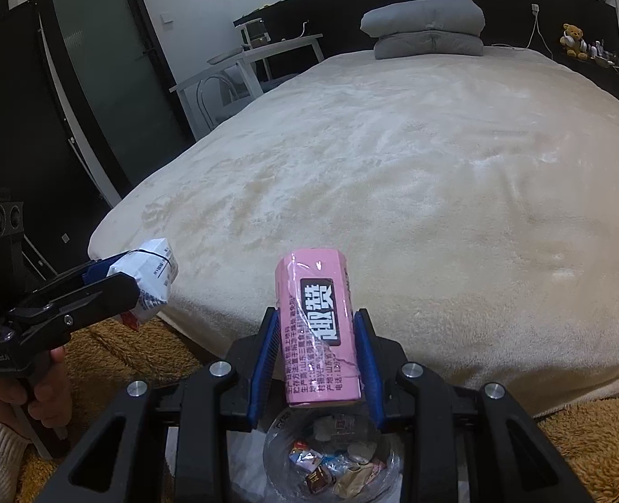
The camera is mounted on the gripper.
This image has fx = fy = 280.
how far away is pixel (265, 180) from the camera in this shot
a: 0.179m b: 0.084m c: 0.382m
c
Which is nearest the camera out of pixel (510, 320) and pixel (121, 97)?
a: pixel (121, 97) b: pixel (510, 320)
b
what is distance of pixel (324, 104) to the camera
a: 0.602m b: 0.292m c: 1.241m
a
